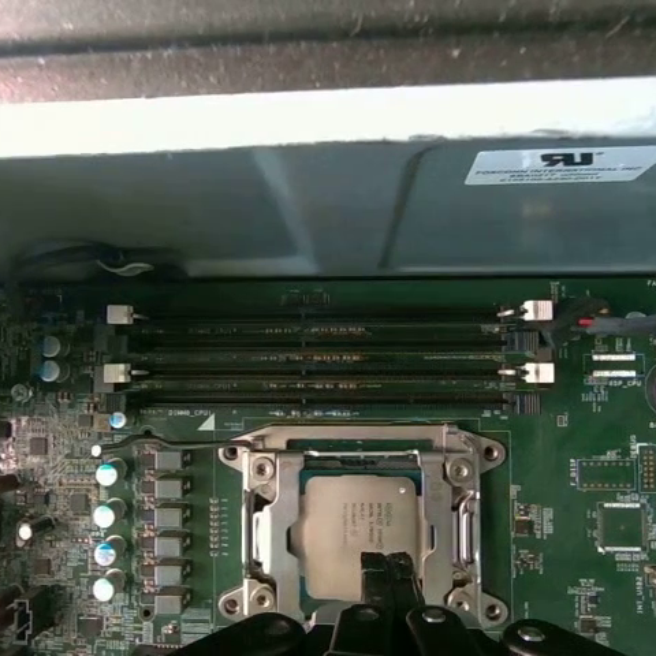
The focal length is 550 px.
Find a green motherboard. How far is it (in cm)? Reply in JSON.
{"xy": [617, 504], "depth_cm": 19.1}
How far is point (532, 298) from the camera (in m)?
0.196
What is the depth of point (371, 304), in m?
0.199
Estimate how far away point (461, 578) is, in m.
0.188
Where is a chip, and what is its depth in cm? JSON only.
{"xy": [353, 513], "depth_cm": 18.8}
